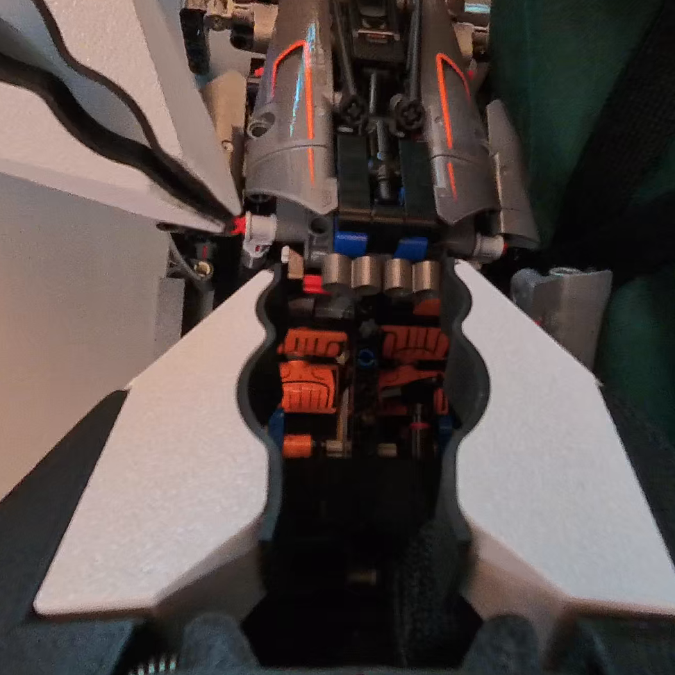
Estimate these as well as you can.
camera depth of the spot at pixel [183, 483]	3.0 inches
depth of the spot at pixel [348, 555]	5.7 inches
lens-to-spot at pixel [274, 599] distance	5.8 inches
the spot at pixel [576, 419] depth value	3.3 inches
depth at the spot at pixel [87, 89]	8.3 inches
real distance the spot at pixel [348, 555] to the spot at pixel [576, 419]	3.2 inches
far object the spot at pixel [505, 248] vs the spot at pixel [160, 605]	The spot at pixel [505, 248]
